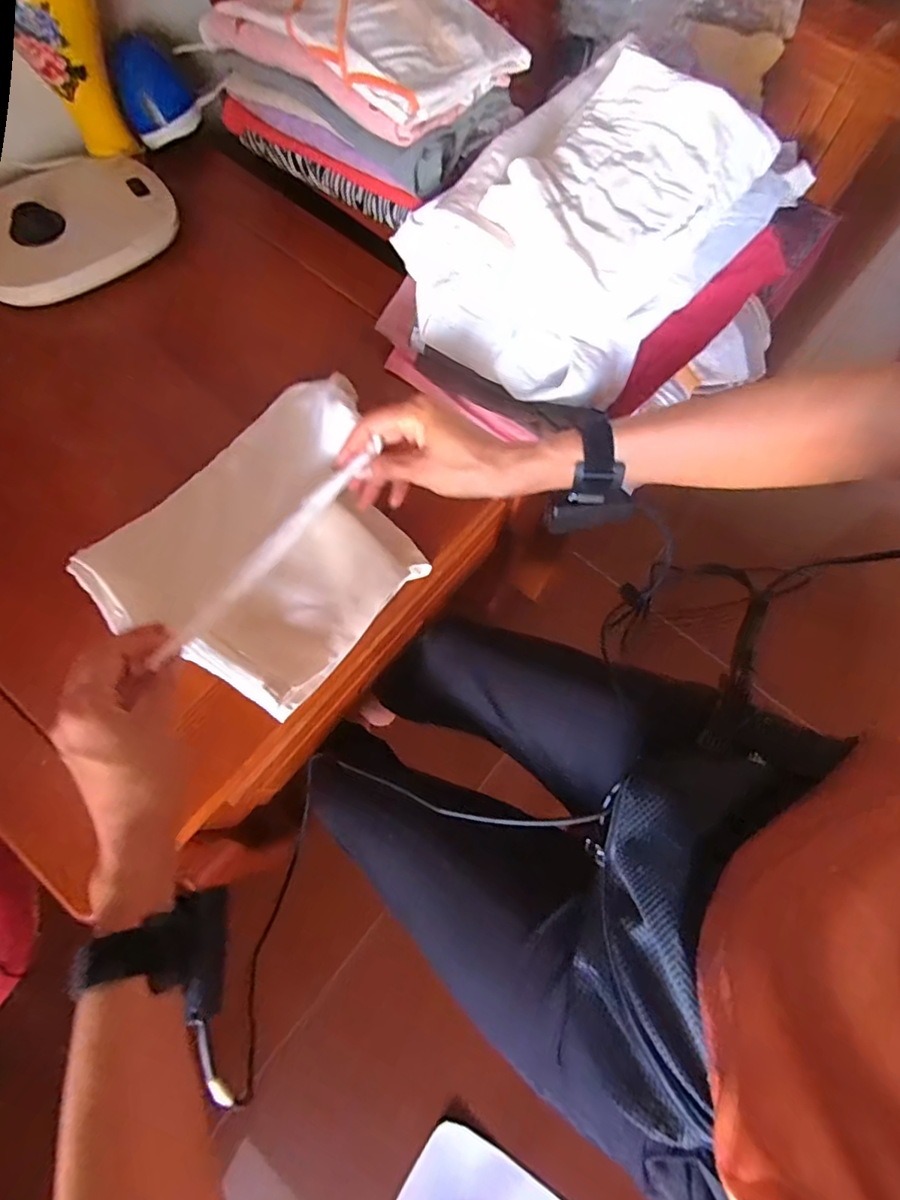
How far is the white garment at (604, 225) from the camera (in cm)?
48.0
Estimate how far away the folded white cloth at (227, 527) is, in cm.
47.0
